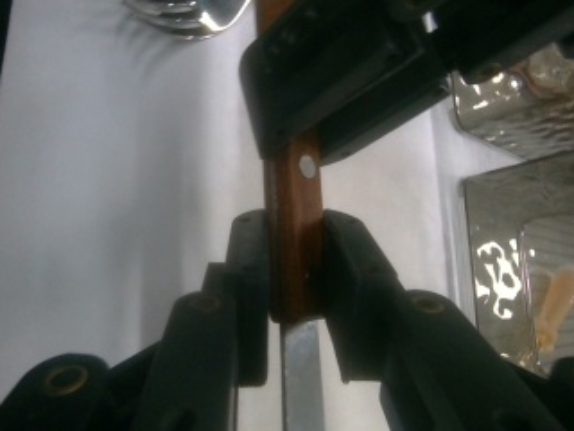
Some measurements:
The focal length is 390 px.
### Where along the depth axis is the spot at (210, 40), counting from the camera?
approximately 0.149 m

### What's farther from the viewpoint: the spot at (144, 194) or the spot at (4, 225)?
the spot at (144, 194)

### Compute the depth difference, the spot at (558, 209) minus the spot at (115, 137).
approximately 0.091 m

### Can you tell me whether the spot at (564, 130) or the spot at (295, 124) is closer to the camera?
the spot at (295, 124)

